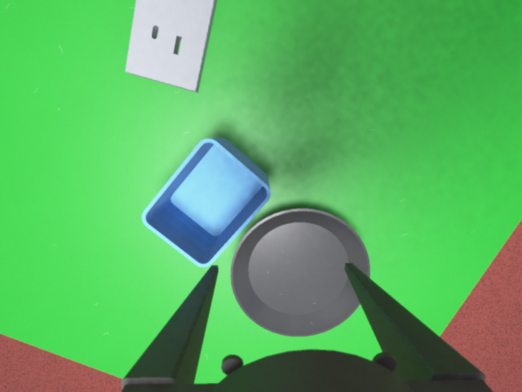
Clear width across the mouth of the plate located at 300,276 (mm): 135
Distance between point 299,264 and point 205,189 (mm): 122
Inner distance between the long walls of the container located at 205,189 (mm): 61
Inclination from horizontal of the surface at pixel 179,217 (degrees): 90
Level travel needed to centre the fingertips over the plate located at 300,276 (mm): 77
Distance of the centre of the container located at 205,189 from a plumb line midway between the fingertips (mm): 54
